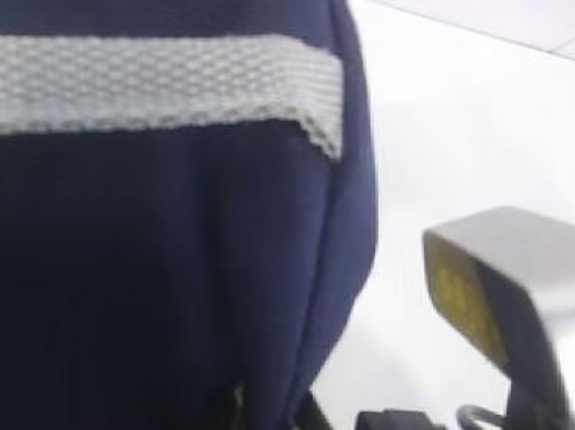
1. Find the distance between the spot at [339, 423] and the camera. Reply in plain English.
The picture puts the spot at [339, 423] at a depth of 17.7 inches.
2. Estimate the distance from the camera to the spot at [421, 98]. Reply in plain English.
The spot at [421, 98] is at a depth of 23.6 inches.
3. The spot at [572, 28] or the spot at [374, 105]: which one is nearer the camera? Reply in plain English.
For the spot at [572, 28] versus the spot at [374, 105], closer to the camera is the spot at [374, 105].
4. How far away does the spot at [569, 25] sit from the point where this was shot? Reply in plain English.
The scene depth at the spot at [569, 25] is 26.9 inches.
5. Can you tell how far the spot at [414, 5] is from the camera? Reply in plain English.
The distance from the camera to the spot at [414, 5] comes out to 24.1 inches.
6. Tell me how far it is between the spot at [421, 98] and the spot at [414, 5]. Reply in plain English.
distance from the spot at [421, 98] to the spot at [414, 5] is roughly 3.0 inches
